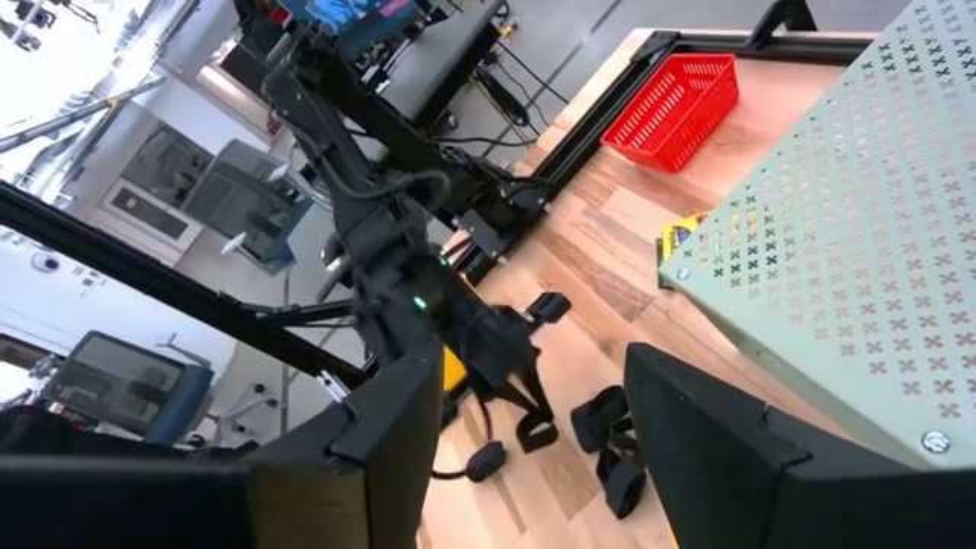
> Could a parallel gripper set to 39 cm close around the red basket? Return a boolean.
True
> how far is the perforated box at column 825, row 266 from the red basket at column 696, row 112 in real life
Roughly 35.1 cm
> In this image, which is closer: the perforated box or the red basket?
The perforated box
